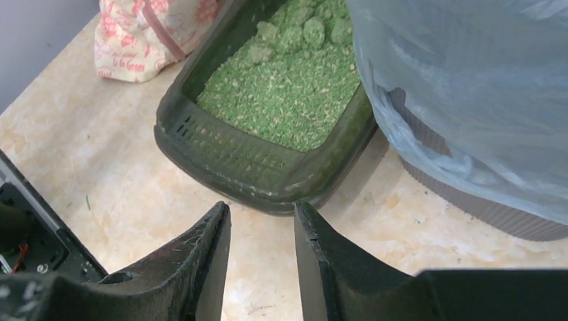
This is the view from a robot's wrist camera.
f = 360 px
> At what distance from the camera does the spot at pixel (549, 97) appear? A rough figure will do.
about 14 cm
> From the camera, how far is the spot at pixel (362, 39)? A rough figure will do.
about 28 cm
> Based on this photo, what's the distance between the spot at pixel (335, 200) and the spot at pixel (549, 97)? A rough figure will do.
about 29 cm
> Kindly provide the distance between the spot at pixel (494, 3) and the spot at pixel (408, 107). A rough figure will do.
about 11 cm
> Is the camera closer to the spot at pixel (513, 177) than to the spot at pixel (408, 107)? Write 1 for yes and 0 for no.
1
> The spot at pixel (335, 200) is how far from the camera? A rough figure will do.
about 42 cm
